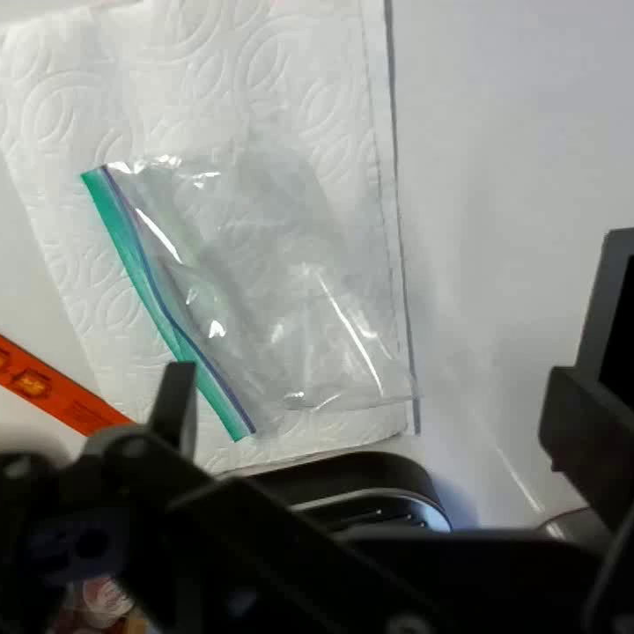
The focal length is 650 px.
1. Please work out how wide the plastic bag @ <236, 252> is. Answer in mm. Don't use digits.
one hundred twelve millimetres
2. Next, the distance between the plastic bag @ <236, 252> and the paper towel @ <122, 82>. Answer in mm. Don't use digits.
one hundred one millimetres
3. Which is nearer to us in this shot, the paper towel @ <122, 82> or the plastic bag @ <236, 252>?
the paper towel
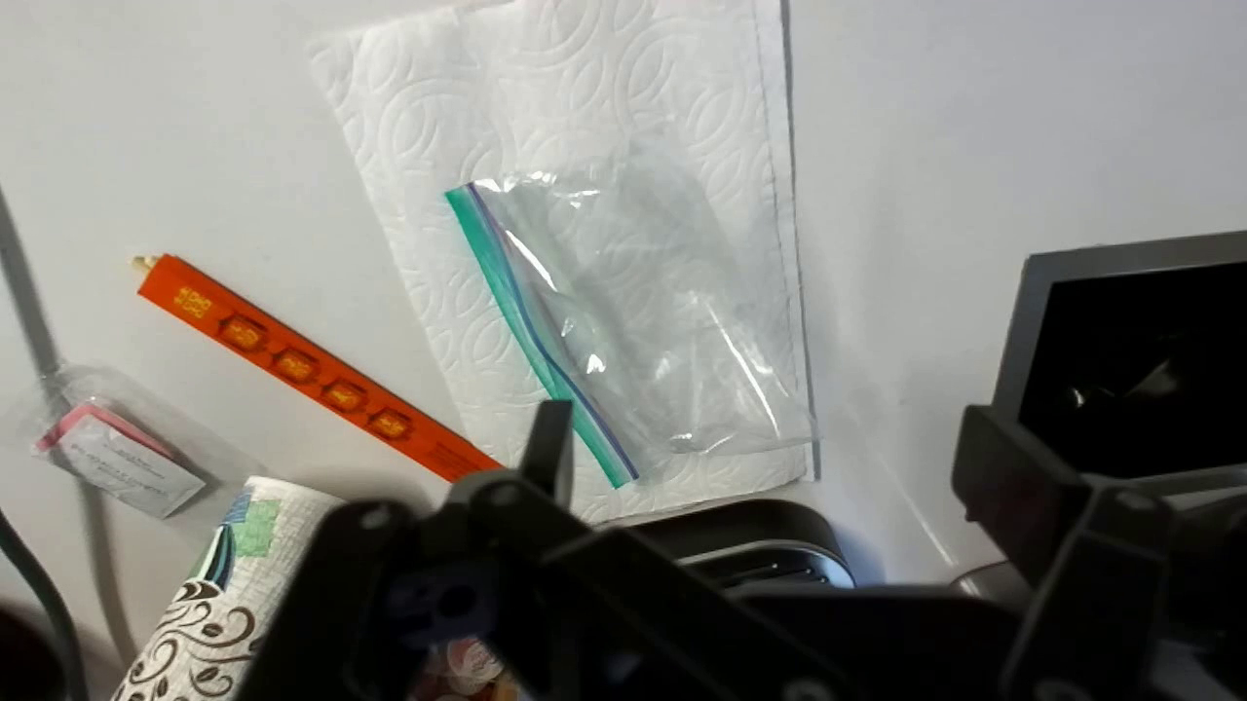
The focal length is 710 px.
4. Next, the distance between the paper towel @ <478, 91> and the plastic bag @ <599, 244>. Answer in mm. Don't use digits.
eighty-five millimetres
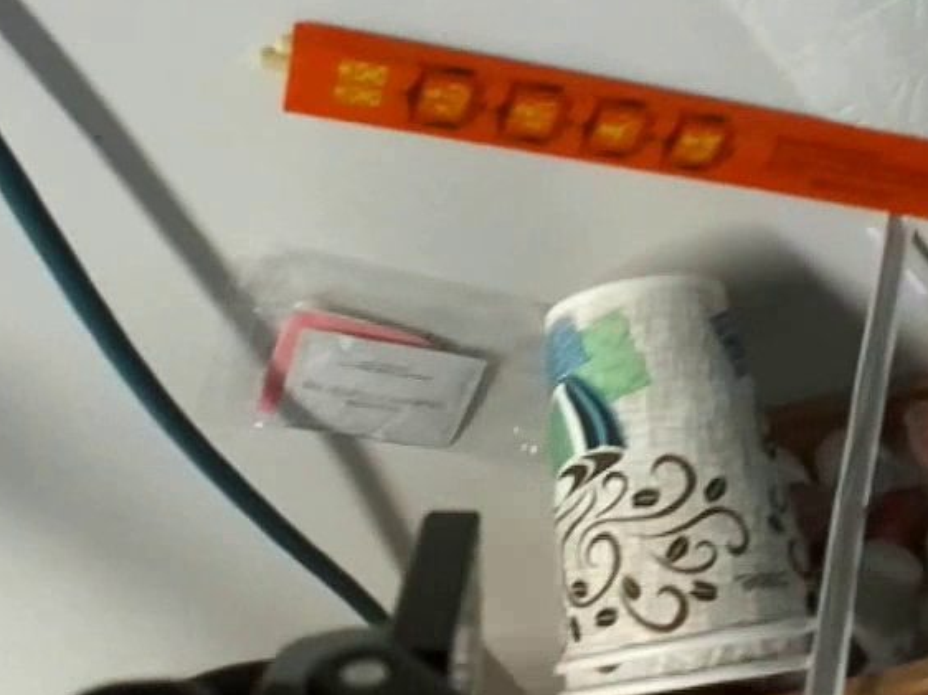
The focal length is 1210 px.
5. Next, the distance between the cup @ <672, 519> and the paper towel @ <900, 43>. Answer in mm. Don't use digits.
one hundred sixty-seven millimetres
